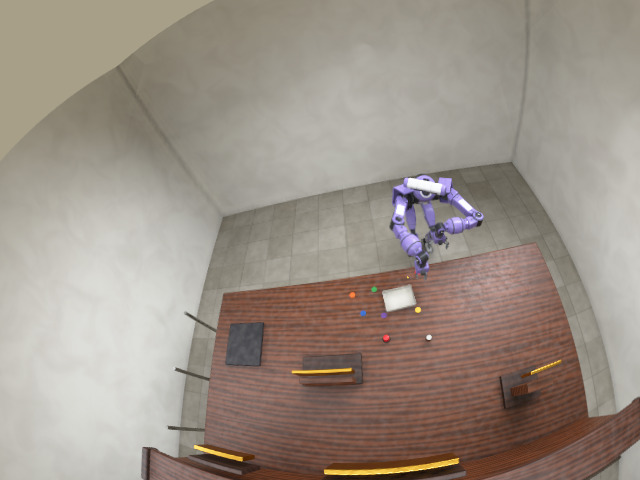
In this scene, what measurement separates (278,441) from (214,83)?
3.494 m

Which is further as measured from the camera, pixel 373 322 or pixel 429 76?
pixel 429 76

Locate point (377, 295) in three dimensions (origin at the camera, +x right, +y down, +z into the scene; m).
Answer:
(0.433, 0.418, 1.888)

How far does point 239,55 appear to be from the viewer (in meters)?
2.207

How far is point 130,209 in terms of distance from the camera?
234.3cm

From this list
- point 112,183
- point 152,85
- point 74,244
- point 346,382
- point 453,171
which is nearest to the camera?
point 346,382

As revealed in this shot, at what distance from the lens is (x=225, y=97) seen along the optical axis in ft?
8.541

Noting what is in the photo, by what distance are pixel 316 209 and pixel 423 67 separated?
2.380m

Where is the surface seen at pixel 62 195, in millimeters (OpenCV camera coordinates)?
(-2325, -402, 1486)

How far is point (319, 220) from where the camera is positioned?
355.1 centimetres

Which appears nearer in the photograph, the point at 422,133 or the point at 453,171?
the point at 422,133

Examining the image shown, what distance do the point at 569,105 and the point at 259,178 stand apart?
4.104 meters

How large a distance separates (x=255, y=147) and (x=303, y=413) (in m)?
3.043

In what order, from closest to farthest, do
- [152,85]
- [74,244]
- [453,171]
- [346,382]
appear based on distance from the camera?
1. [346,382]
2. [74,244]
3. [152,85]
4. [453,171]

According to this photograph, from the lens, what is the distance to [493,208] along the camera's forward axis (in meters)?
2.828

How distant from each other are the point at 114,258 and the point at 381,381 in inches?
104.79

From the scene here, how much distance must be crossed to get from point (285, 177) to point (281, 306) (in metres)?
2.132

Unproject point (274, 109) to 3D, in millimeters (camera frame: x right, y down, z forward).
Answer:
(-540, -1549, 2778)

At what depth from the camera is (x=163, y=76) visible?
7.414 ft

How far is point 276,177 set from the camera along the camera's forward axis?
362.1 centimetres

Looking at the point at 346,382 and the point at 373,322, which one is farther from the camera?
the point at 373,322

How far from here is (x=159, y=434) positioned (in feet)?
6.231

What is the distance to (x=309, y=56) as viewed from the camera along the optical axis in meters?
2.266
